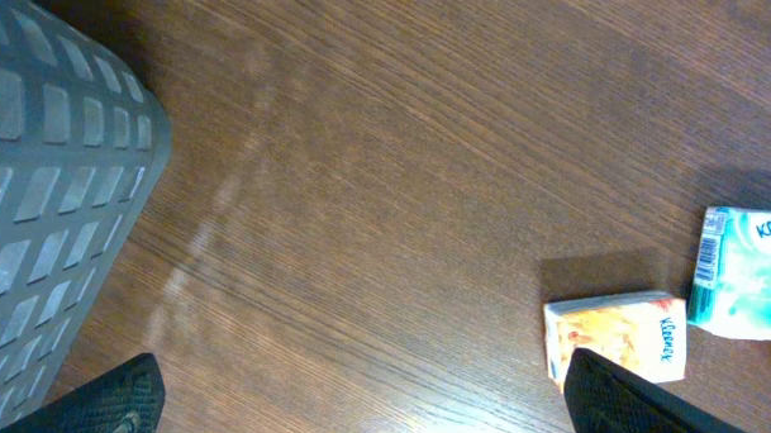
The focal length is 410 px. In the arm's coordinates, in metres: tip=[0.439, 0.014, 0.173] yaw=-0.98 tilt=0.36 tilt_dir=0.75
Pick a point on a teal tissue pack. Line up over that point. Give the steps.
Teal tissue pack: at (729, 299)
Spot straight below the gripper: (381, 253)
Gap right in the image ≈ 0.205 m
Gap up in the image ≈ -0.018 m
Image right, in the arm's axes = (cos(yaw), sin(yaw)) = (cos(-0.98), sin(-0.98)) = (0.557, -0.830)
Image up, in the arm's axes = (-sin(yaw), cos(yaw)) = (0.830, 0.557)
Move = gap right × image right + gap up × image up = 0.205 × (0.557, -0.830) + (-0.018) × (0.830, 0.557) = (0.099, -0.180) m
Goal = tip + move = (0.439, 0.014) + (0.099, -0.180) = (0.538, -0.166) m
Distance to move = √(0.099² + (-0.180)²) = 0.205 m
Lined up before the move (within 0.02 m)? 0.205 ≥ 0.02, so no
